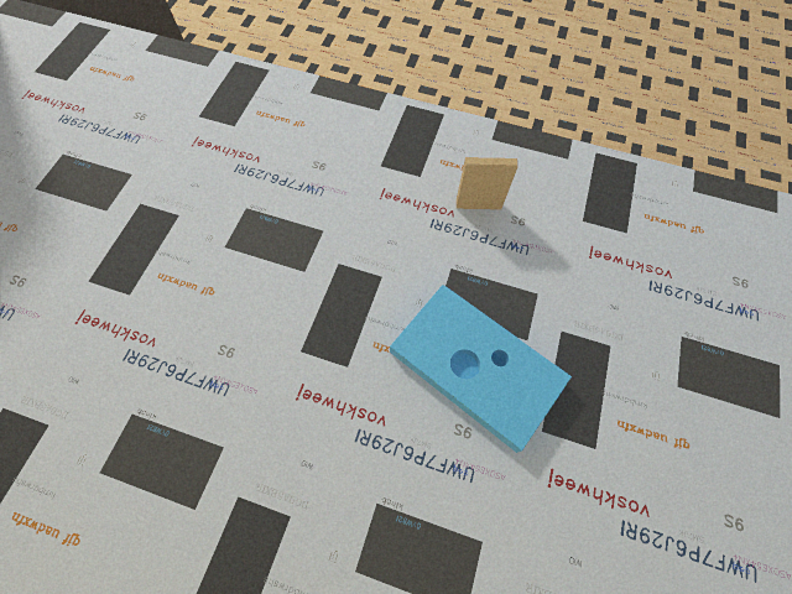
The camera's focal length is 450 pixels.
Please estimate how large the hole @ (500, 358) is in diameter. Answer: Around 14 millimeters
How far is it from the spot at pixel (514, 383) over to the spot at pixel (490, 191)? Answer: Around 179 millimeters
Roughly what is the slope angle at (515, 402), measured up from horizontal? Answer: Around 0°
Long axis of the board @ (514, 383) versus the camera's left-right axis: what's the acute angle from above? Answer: Around 39°
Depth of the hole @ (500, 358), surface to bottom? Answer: Around 15 millimeters
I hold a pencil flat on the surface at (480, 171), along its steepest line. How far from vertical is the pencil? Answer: Around 2°
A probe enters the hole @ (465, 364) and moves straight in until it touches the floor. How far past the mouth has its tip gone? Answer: Around 11 millimeters
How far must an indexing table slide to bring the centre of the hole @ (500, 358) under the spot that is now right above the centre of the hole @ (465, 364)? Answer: Around 30 millimeters
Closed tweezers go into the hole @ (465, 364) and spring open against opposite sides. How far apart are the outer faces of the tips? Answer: Around 25 millimeters
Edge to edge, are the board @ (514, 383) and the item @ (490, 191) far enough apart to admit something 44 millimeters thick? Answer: Yes
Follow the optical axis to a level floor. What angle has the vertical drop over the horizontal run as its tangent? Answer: Around 66°
